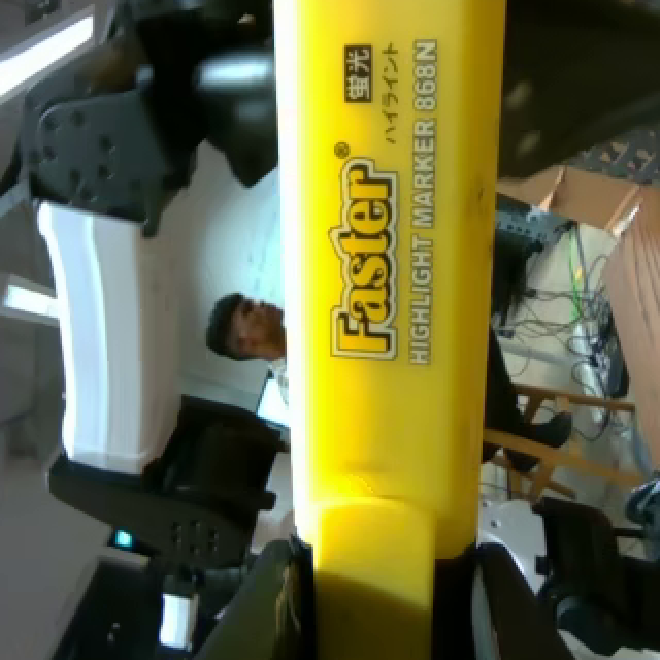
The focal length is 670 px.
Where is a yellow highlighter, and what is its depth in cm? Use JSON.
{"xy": [388, 29], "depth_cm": 7.0}
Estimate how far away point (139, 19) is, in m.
0.259
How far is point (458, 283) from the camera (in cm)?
7.7
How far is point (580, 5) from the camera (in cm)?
21.5
